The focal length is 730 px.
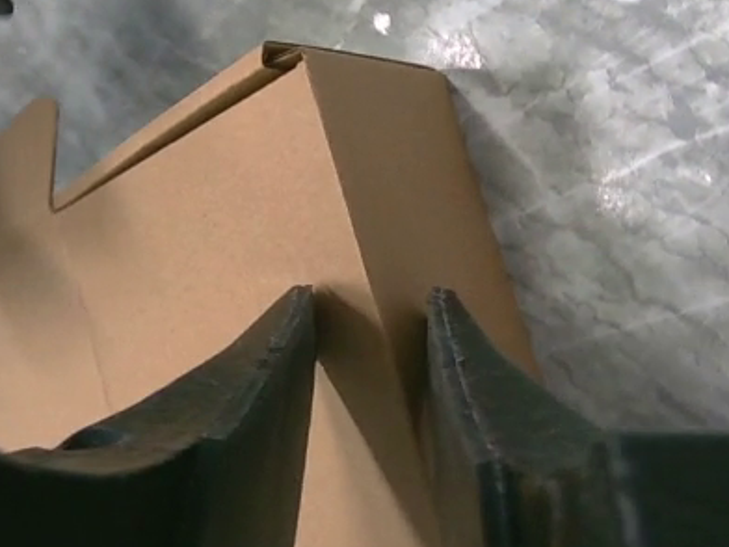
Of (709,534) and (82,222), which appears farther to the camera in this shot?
(82,222)

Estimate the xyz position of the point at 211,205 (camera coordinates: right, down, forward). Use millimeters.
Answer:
(-34, -15, 165)

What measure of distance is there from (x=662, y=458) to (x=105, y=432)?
0.062 metres

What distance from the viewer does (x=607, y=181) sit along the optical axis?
16.7 cm

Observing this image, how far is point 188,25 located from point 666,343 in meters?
0.188

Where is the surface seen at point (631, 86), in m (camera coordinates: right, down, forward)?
(0.060, -0.042, 0.159)

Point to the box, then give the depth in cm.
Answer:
(218, 220), 16.4 cm

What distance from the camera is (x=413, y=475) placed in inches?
5.60

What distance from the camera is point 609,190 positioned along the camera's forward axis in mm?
167

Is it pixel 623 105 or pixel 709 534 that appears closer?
pixel 709 534

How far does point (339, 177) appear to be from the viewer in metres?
0.141

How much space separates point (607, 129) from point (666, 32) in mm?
25

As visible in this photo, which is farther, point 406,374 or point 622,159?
point 622,159

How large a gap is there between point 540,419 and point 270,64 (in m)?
0.095

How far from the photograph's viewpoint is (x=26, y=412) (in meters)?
0.220

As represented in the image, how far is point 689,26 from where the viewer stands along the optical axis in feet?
0.489

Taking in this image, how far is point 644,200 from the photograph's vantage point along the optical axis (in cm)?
16.2

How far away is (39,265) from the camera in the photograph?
0.684 ft
